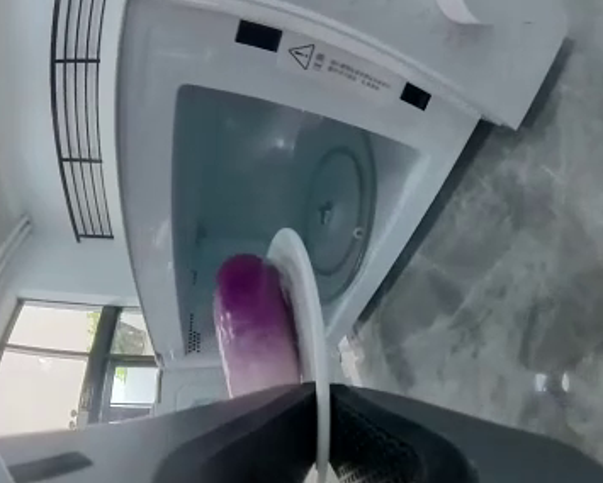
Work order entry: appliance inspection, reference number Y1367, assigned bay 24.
In three-dimensional space, how far apart are the eggplant at pixel (252,329) and pixel (383,312)? Reply in plain English. Approximately 20.6 centimeters.
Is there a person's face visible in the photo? No, there is none.
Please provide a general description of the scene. The view is rotated sideways and shows a gripper holding a white plate with a purple and pale elongated item, which resembles an eggplant, in front of an open white microwave. A grey marbled surface lies on the right, while a black wire rack and a bright window appear on the left.
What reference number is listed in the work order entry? The listed reference number is Y1367.
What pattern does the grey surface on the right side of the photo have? A marbled, veined pattern.
